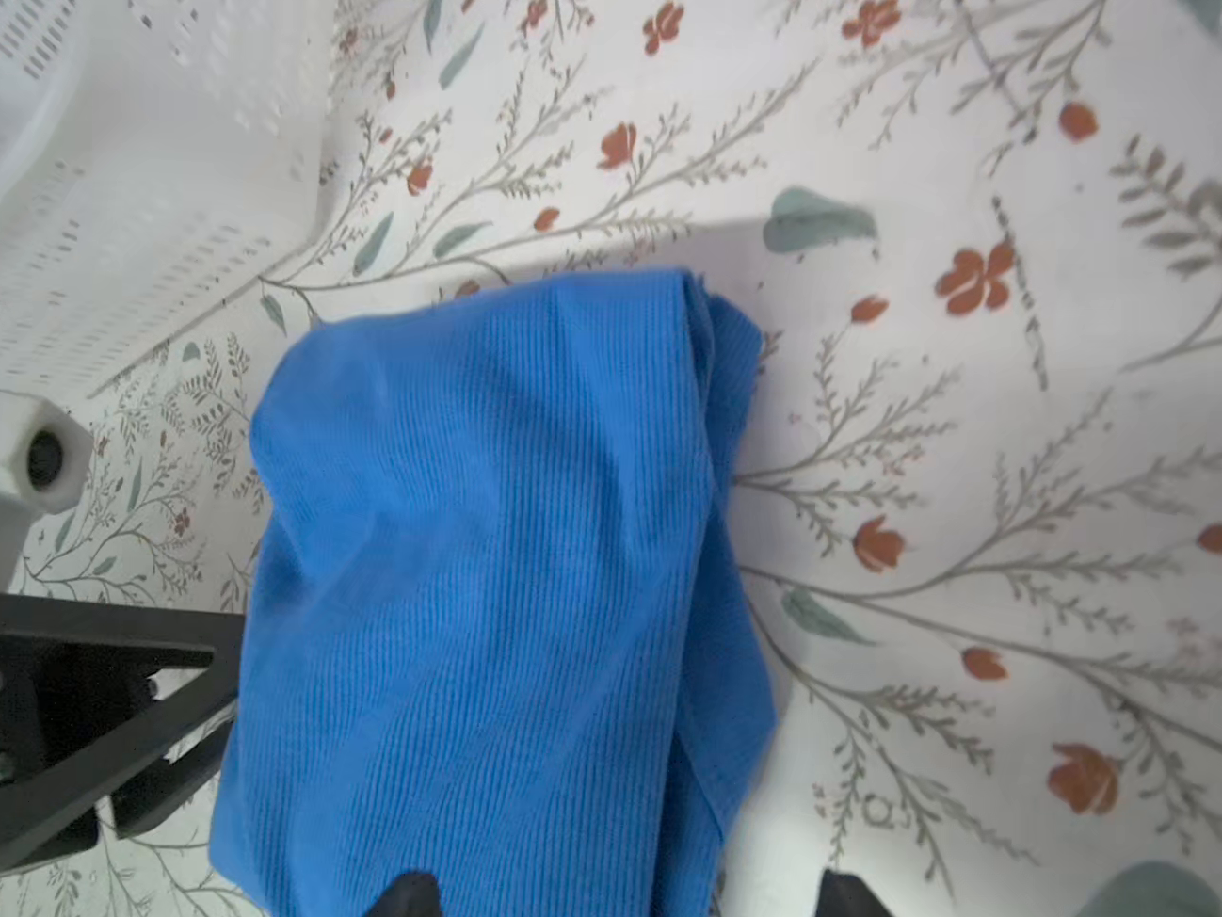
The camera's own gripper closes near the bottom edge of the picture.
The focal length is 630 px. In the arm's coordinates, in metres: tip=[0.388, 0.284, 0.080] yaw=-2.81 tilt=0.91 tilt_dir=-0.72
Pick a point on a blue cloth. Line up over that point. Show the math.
Blue cloth: at (506, 699)
Spot straight below the gripper: (767, 854)
Error right in the picture ≈ -0.046 m
Error up in the picture ≈ 0.033 m
Picture right, in the arm's axes = (cos(yaw), sin(yaw)) = (cos(-2.81), sin(-2.81)) = (-0.946, -0.326)
Picture up, in the arm's axes = (-sin(yaw), cos(yaw)) = (0.326, -0.946)
Move = error right · picture right + error up · picture up = -0.046 · (-0.946, -0.326) + 0.033 · (0.326, -0.946) = (0.054, -0.016) m
Target = tip + move = (0.388, 0.284) + (0.054, -0.016) = (0.442, 0.268) m
Length of the move = √(0.054² + (-0.016)²) = 0.056 m
Lined up before moving (within 0.02 m)? 0.056 ≥ 0.02, so no
